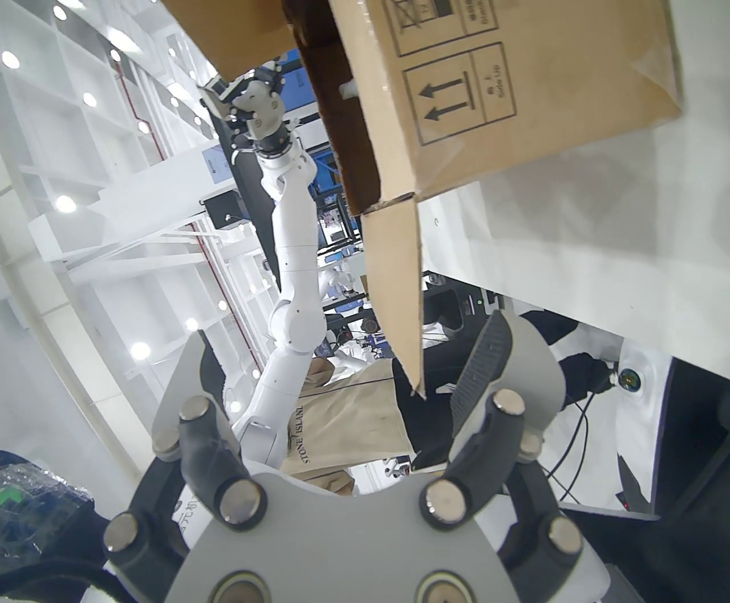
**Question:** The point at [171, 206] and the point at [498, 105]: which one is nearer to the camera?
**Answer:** point at [498, 105]

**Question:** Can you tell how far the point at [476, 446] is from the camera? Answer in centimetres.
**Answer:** 6.7

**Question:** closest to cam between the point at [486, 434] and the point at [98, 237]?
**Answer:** point at [486, 434]

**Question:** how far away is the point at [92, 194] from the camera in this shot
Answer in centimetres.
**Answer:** 336.1

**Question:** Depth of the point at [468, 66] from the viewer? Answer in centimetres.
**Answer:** 11.8

